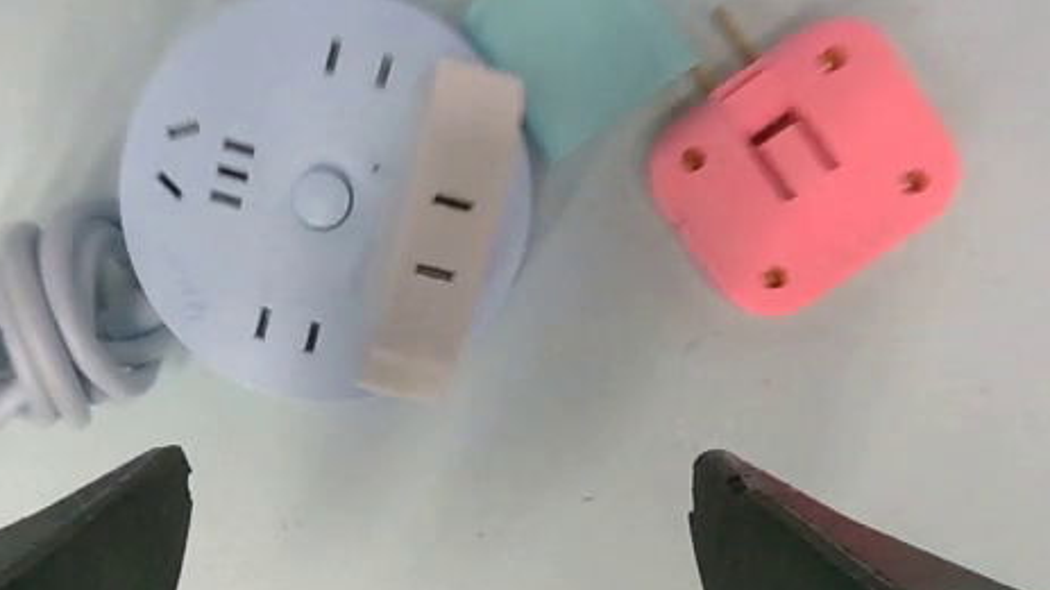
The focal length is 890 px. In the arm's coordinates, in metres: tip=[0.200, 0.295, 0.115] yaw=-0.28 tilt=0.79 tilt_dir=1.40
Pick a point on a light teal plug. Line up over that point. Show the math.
Light teal plug: at (579, 21)
Where the gripper would land: (482, 390)
Offset right in the image ≈ 0.025 m
Offset up in the image ≈ 0.090 m
Image right, in the arm's axes = (cos(yaw), sin(yaw)) = (cos(-0.28), sin(-0.28)) = (0.961, -0.276)
Image up, in the arm's axes = (-sin(yaw), cos(yaw)) = (0.276, 0.961)
Move = offset right × image right + offset up × image up = 0.025 × (0.961, -0.276) + 0.090 × (0.276, 0.961) = (0.049, 0.080) m
Goal = tip + move = (0.200, 0.295) + (0.049, 0.080) = (0.249, 0.375) m
Length of the move = √(0.049² + 0.080²) = 0.094 m
Lined up before moving (within 0.02 m)? 0.094 ≥ 0.02, so no
